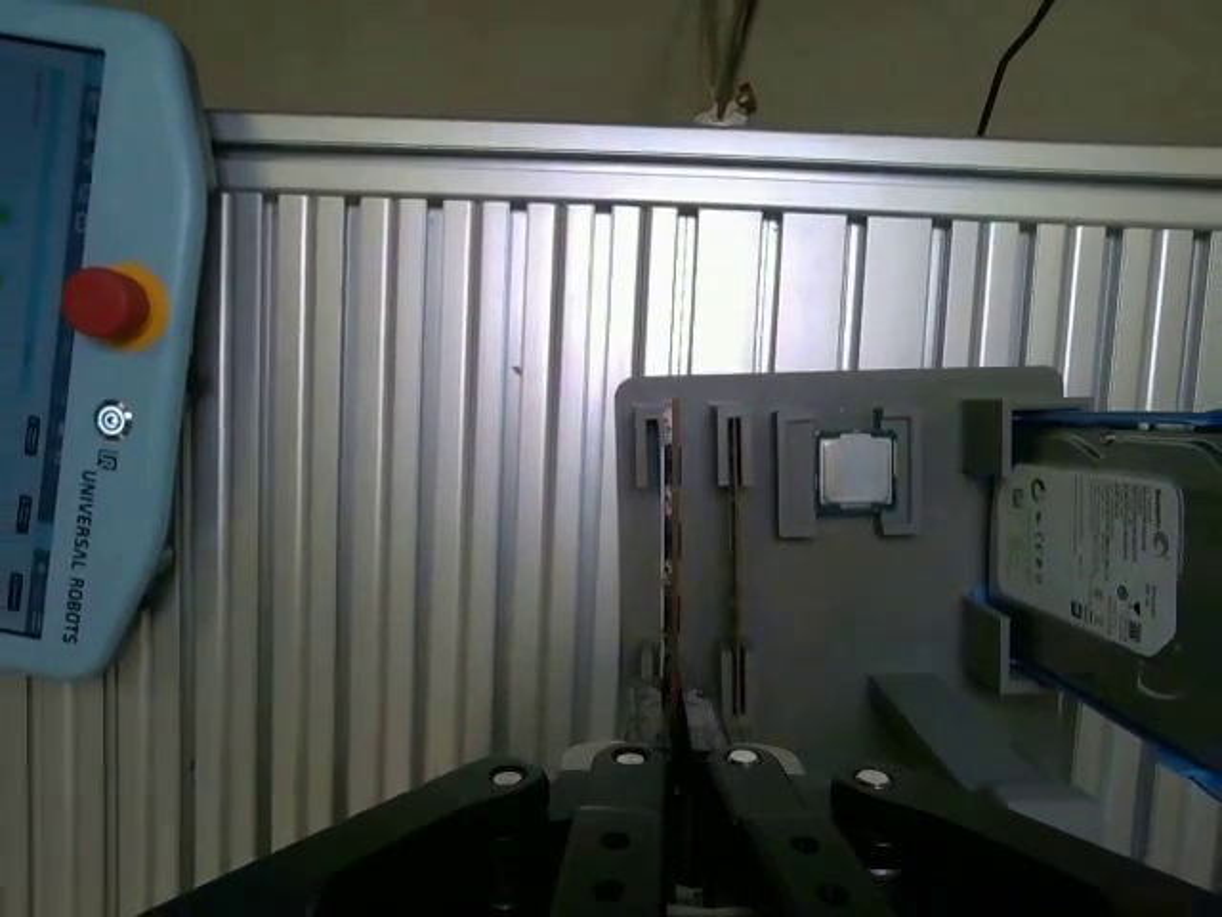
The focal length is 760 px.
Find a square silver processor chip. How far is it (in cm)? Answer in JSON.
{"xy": [854, 459], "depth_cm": 33.5}
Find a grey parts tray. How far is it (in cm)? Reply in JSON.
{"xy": [850, 591], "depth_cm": 35.0}
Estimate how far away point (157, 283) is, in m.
0.319
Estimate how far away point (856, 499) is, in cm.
33.7
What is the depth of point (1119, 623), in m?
0.255
